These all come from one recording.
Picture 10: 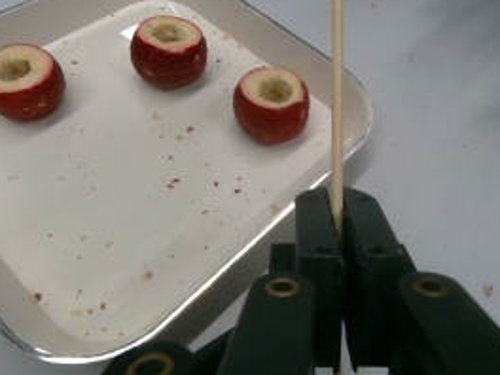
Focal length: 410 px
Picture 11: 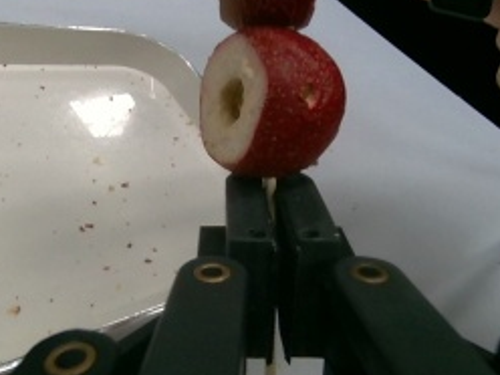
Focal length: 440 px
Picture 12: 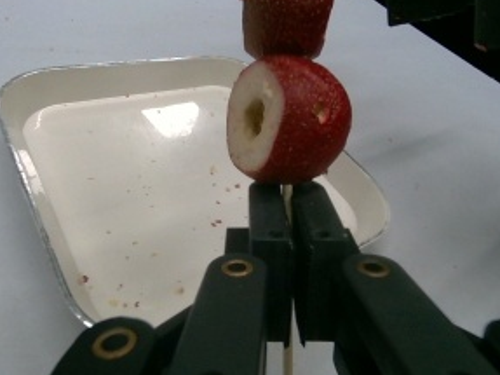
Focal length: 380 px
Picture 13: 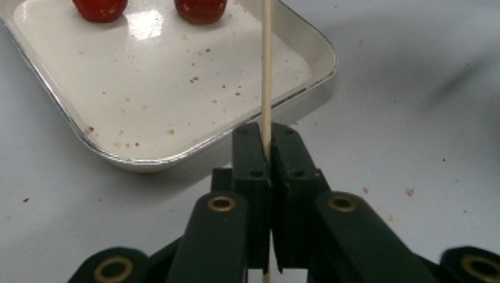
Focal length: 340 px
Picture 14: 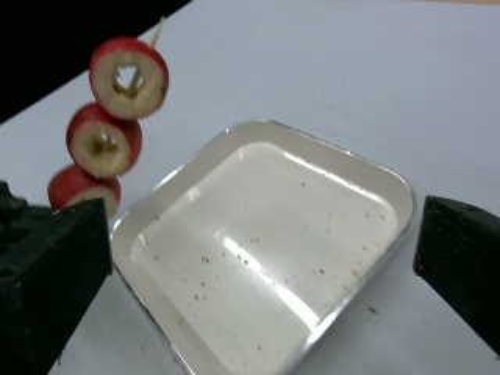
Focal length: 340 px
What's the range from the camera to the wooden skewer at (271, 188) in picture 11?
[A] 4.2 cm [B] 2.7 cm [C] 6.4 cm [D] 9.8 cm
[D] 9.8 cm
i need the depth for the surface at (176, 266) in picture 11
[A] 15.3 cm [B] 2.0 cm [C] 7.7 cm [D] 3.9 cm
[A] 15.3 cm
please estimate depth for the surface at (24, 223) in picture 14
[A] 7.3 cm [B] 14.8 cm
[B] 14.8 cm
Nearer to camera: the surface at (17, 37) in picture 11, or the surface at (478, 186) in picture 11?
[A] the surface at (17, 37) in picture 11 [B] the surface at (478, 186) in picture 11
[A] the surface at (17, 37) in picture 11
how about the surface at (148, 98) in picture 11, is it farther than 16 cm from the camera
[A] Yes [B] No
[A] Yes
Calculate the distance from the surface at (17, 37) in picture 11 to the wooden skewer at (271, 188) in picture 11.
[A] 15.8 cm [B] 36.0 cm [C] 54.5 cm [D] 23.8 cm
[A] 15.8 cm
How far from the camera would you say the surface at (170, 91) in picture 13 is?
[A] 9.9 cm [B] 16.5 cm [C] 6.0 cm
[B] 16.5 cm
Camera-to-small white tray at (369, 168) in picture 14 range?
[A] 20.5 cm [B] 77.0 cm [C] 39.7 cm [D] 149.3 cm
[A] 20.5 cm
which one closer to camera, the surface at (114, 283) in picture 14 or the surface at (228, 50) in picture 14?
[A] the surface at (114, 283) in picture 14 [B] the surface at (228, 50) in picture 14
[A] the surface at (114, 283) in picture 14
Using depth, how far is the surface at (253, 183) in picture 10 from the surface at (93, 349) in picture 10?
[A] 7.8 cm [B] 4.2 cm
[A] 7.8 cm
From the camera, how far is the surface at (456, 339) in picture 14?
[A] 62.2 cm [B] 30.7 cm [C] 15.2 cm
[C] 15.2 cm
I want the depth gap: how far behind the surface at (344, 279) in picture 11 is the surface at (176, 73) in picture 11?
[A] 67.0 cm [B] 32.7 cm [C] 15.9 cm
[C] 15.9 cm
